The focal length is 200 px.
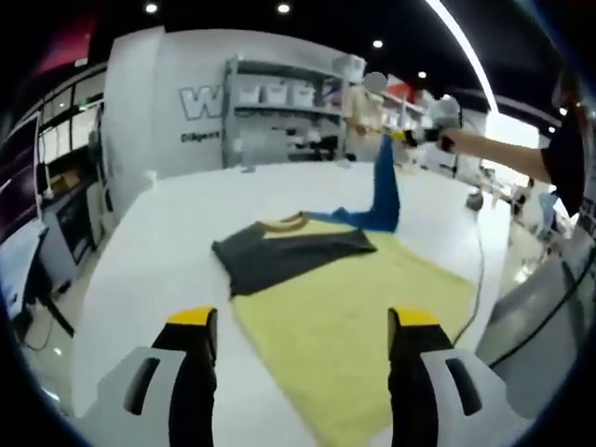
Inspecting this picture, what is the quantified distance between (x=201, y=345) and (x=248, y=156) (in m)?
1.95

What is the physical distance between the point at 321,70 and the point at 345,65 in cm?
58.3

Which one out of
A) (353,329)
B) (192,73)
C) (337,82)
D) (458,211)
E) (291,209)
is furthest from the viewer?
(337,82)

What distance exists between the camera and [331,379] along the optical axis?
162 millimetres

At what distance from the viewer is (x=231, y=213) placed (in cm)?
51.0

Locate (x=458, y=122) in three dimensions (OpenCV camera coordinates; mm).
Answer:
(355, -230, 301)

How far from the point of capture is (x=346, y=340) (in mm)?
209

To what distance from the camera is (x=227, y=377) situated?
154 millimetres

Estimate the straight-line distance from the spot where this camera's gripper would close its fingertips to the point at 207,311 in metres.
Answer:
0.06

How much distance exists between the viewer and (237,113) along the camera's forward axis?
229.8cm

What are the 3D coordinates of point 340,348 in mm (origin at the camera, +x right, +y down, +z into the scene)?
(45, 148, 198)

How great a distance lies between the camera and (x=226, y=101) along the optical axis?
84.53 inches

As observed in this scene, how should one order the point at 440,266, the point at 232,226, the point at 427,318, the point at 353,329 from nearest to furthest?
the point at 427,318 → the point at 353,329 → the point at 440,266 → the point at 232,226

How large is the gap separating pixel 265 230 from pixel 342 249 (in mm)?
172

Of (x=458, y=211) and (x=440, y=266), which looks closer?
(x=440, y=266)

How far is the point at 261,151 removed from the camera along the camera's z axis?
1854 millimetres

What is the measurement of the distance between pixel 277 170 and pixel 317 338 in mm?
900

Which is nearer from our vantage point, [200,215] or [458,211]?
[200,215]

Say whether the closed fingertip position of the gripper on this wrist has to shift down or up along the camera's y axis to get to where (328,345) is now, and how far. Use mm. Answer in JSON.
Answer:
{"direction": "down", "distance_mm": 93}

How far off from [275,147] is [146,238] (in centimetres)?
174.6

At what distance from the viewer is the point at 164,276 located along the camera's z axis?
275 millimetres

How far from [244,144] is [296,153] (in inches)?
29.64

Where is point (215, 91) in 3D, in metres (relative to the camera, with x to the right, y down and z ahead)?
(-1.158, -1.755, 2.024)

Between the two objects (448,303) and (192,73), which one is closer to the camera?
(448,303)

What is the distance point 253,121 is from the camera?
246.1 centimetres

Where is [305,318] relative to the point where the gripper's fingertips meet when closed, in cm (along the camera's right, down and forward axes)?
(0.7, 7.3, 11.3)

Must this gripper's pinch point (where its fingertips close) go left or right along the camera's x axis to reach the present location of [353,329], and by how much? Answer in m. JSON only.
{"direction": "right", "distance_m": 0.068}
